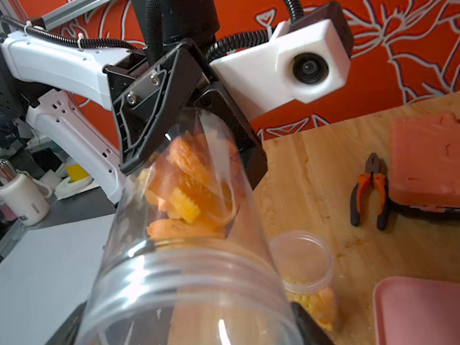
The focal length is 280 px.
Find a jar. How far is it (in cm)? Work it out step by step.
Position in the image: (302, 254)
Edge pixels: (293, 230), (330, 332)
Size in the image = sqrt((330 - 293)^2 + (332 - 230)^2) = 109 px
Actual size: about 12.0 cm
Depth = focal length * actual size / size in the image = 280 * 12.0 / 109 = 30.8 cm
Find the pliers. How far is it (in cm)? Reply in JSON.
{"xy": [374, 177], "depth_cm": 47.6}
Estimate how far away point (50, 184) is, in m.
0.881
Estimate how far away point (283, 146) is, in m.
0.658
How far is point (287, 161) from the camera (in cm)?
61.0
